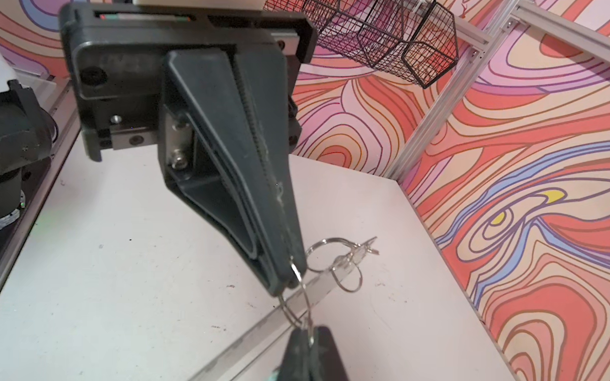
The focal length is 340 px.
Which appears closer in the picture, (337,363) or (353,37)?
(337,363)

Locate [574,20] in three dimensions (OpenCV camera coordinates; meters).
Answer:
(0.506, -0.299, 0.604)

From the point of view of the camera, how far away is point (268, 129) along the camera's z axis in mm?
116

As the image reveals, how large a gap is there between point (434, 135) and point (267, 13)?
80.3 centimetres

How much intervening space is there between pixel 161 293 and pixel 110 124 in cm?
31.8

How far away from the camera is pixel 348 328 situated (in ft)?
1.646

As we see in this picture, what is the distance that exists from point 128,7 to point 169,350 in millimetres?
352

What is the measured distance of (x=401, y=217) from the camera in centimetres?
78.3

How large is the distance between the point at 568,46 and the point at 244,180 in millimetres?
760

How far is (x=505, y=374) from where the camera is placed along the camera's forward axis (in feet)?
1.910

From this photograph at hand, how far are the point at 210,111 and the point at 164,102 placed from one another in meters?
0.024

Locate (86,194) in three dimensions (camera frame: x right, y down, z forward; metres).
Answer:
(-0.296, 0.003, 0.459)

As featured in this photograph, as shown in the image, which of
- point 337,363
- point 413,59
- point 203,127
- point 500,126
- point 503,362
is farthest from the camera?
point 500,126

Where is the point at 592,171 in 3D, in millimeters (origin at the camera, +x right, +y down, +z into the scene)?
(477, -32, 560)

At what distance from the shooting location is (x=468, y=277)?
724 millimetres

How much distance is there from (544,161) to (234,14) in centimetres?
68.5

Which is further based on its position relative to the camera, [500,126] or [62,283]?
[500,126]

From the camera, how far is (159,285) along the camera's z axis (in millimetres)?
421

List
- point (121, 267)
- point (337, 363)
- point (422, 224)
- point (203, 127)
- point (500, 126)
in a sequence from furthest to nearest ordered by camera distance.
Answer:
point (422, 224)
point (500, 126)
point (121, 267)
point (203, 127)
point (337, 363)

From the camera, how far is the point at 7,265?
36.0 cm

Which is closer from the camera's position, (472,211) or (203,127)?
(203,127)

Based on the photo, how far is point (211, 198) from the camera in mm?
140

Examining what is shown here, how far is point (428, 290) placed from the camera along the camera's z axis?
0.645 metres
